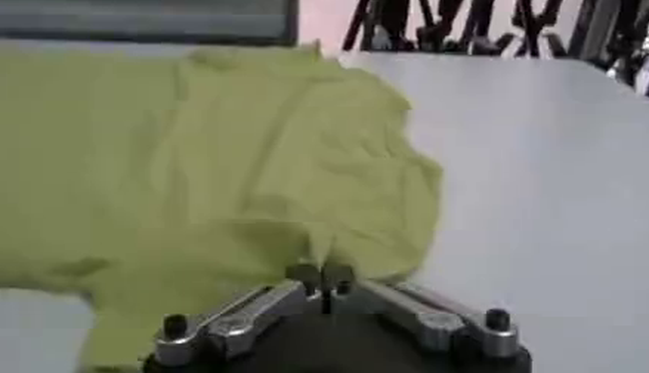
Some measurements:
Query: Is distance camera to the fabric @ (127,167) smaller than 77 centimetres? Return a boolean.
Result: True
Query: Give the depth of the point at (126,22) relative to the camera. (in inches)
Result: 41.7
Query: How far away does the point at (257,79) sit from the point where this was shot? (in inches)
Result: 21.8
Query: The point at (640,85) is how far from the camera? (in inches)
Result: 52.8
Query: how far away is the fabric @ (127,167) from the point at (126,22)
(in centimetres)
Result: 82.5
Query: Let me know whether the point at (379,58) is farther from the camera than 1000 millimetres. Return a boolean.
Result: False
